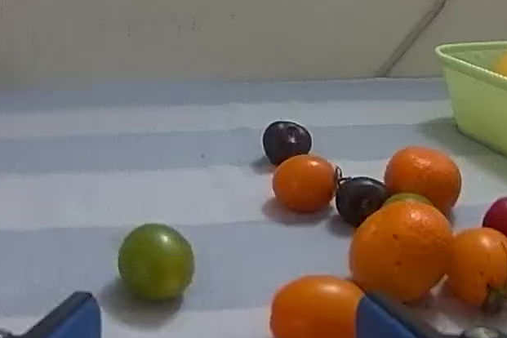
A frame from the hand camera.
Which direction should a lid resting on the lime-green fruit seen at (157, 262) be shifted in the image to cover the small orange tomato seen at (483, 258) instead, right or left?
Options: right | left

right

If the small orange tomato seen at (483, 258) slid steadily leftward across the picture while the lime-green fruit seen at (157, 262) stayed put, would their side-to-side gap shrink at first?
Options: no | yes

yes

